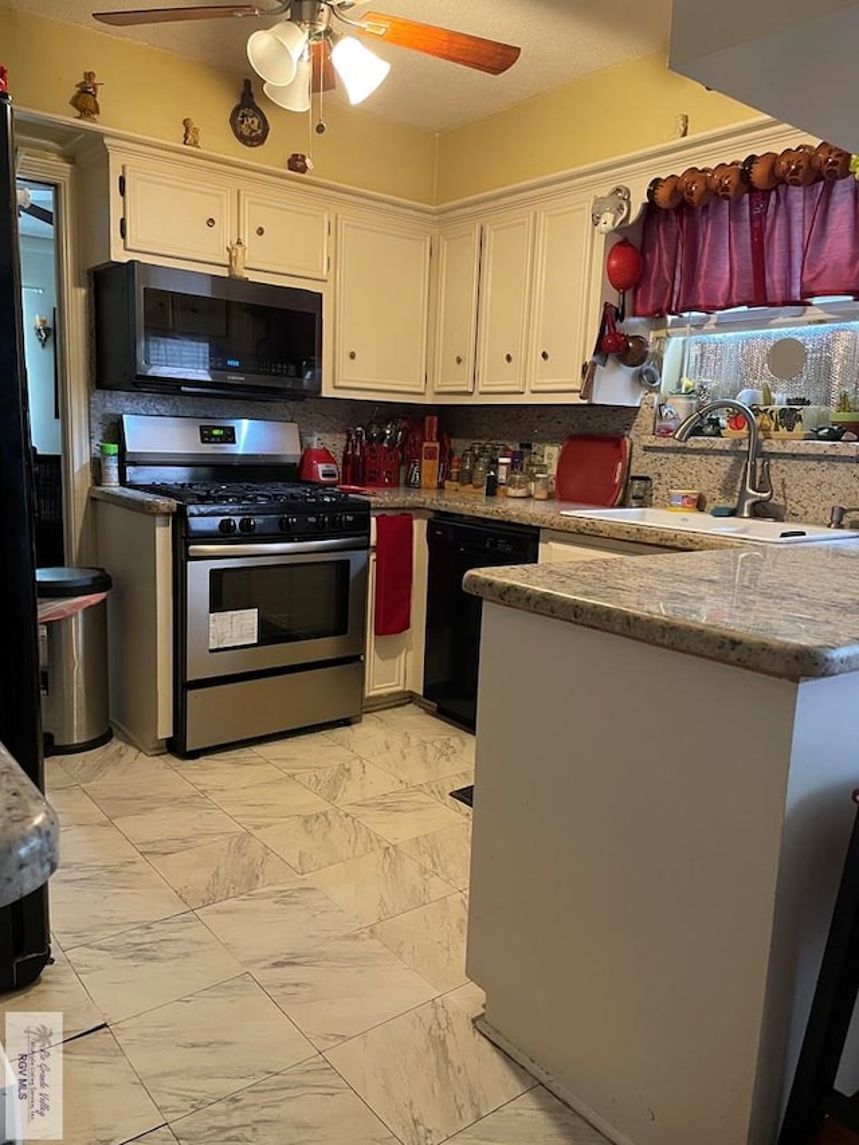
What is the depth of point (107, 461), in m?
3.418
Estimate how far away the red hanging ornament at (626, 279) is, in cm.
327.7
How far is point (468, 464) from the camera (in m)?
4.162
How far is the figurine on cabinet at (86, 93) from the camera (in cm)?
311.3
